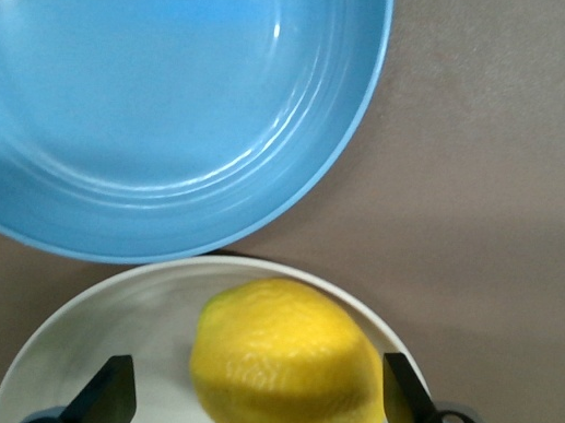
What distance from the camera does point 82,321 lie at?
0.580ft

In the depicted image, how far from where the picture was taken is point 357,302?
18.2 centimetres

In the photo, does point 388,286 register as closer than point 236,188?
No

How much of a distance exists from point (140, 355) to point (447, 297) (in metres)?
0.144

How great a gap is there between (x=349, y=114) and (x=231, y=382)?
0.109m

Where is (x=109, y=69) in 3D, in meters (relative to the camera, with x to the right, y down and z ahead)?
(-0.069, -0.057, 0.168)

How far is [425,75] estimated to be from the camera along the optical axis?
17.4 centimetres

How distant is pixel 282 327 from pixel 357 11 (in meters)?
0.120

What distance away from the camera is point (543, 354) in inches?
8.03

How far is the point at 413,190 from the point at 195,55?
108mm

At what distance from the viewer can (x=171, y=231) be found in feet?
0.553

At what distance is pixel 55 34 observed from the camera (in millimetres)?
166

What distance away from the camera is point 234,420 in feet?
0.528

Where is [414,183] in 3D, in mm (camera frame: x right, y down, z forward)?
(58, -12, 184)

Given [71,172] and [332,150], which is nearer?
[332,150]

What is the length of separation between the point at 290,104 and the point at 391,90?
44mm

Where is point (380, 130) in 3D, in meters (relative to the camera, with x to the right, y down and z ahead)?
(0.042, -0.035, 0.180)

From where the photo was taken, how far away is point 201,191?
17.3cm

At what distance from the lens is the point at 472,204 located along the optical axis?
0.187 metres

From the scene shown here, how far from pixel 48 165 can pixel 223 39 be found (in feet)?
0.292
